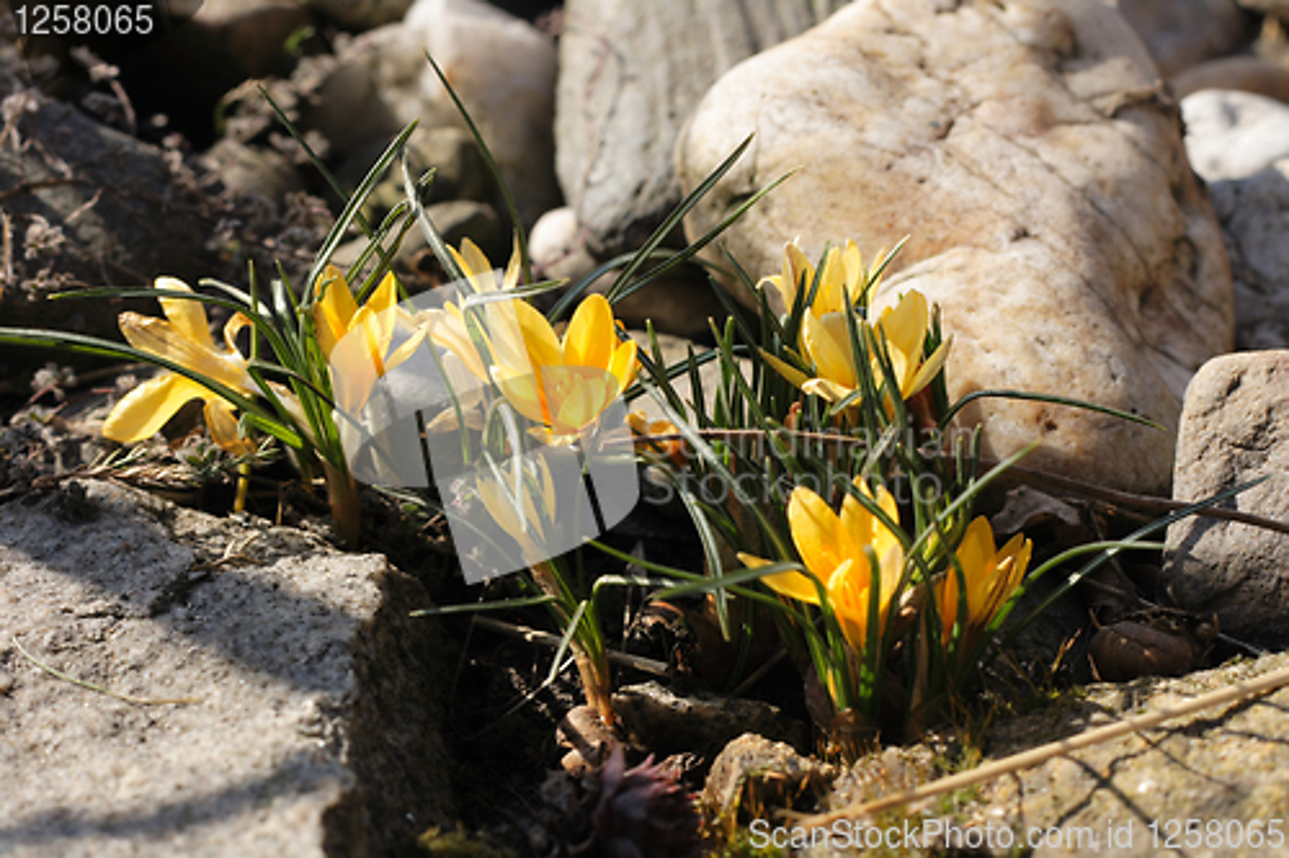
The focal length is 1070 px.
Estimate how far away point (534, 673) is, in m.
0.284
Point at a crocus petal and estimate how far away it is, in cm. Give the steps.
Location: (184, 349)
Edge pixels: (119, 320), (248, 380)
Span in pixels = sqrt((248 - 119)**2 + (380 - 320)**2) = 142 px
Real span ~ 3.5 cm
Depth = focal length * real span / span in pixels = 1070 * 3.5 / 142 = 26.4 cm
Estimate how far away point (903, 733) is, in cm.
24.6
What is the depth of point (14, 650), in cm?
24.3
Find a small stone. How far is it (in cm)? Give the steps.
Location: (697, 720)
Edge pixels: (614, 709), (805, 730)
Span in pixels = sqrt((805 - 614)**2 + (730 - 709)**2) = 192 px
Real span ~ 4.6 cm
Depth = focal length * real span / span in pixels = 1070 * 4.6 / 192 = 25.6 cm
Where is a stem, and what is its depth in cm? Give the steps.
Location: (581, 645)
Edge pixels: (545, 562), (614, 722)
Span in pixels = sqrt((614 - 545)**2 + (722 - 562)**2) = 174 px
Real span ~ 4.2 cm
Depth = focal length * real span / span in pixels = 1070 * 4.2 / 174 = 25.8 cm
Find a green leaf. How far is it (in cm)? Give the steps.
Location: (496, 173)
Edge pixels: (429, 52), (532, 276)
Span in pixels = sqrt((532 - 429)**2 + (276 - 52)**2) = 247 px
Real span ~ 5.9 cm
Depth = focal length * real span / span in pixels = 1070 * 5.9 / 247 = 25.6 cm
